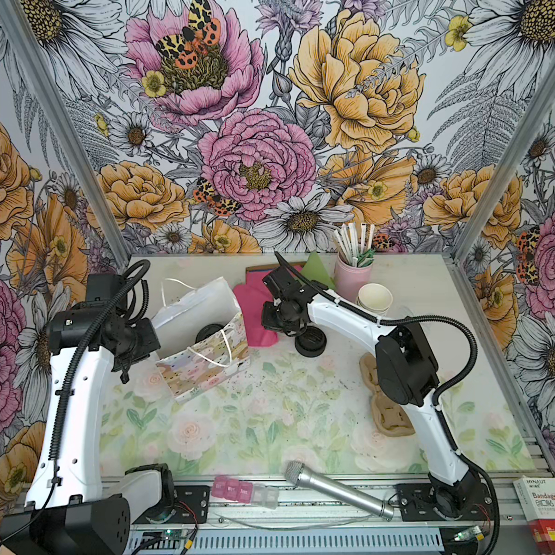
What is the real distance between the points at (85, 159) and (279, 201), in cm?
55.9
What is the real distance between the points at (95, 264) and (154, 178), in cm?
32.4
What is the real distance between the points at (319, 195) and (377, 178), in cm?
17.6
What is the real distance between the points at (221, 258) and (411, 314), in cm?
66.3
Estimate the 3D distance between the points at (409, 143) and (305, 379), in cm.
70.3
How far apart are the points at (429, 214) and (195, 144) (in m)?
0.76
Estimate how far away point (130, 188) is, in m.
1.07
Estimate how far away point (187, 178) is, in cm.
104.6
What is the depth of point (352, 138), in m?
0.95
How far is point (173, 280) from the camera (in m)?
0.70
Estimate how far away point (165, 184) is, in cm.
105.9
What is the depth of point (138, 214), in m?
1.14
